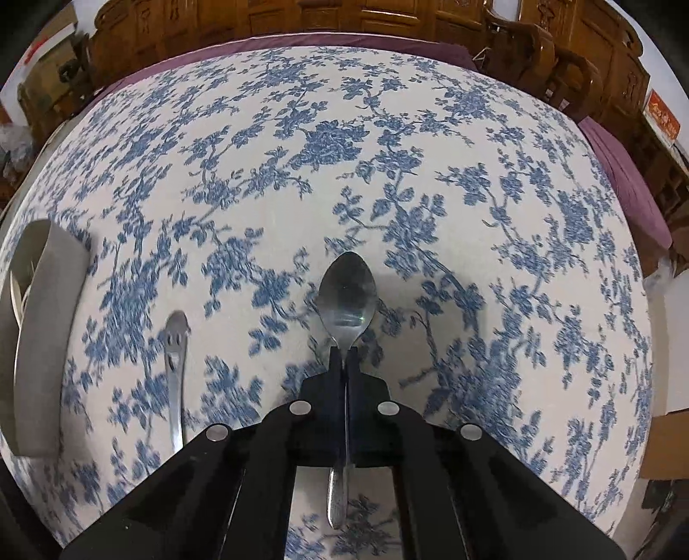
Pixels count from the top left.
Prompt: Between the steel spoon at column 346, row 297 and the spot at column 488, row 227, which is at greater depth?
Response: spot at column 488, row 227

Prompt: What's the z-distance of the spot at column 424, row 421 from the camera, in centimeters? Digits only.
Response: 7.2

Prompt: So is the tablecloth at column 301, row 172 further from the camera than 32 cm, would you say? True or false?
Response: false

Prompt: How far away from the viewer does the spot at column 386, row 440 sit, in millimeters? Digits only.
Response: 68

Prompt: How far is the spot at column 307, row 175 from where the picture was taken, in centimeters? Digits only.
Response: 17.2

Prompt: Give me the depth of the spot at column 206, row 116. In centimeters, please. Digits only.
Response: 21.1

